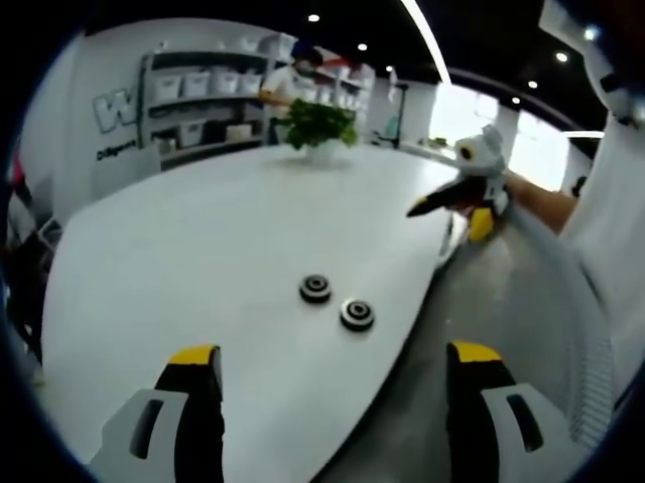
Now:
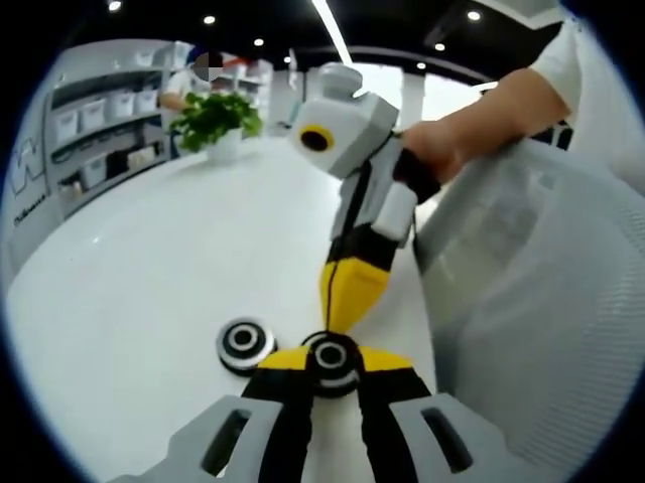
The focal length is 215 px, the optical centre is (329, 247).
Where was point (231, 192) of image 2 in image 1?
[323, 195]
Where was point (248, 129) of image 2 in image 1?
[345, 141]
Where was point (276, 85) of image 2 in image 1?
[376, 92]
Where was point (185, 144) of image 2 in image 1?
[289, 140]
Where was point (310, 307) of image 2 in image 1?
[355, 282]
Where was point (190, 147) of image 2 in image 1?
[293, 144]
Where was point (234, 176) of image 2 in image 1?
[327, 181]
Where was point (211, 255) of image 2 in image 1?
[304, 237]
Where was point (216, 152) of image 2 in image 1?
[315, 153]
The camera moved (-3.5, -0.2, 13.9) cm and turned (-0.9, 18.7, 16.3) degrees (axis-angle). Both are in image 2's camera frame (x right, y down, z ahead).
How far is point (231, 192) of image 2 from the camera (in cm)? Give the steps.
Match in image 1: (323, 195)
Lens distortion: too large to triangulate
Depth ≈ 40.8 cm
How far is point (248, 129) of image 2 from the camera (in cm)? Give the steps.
Match in image 1: (345, 141)
Lens distortion: too large to triangulate
Depth ≈ 67.1 cm
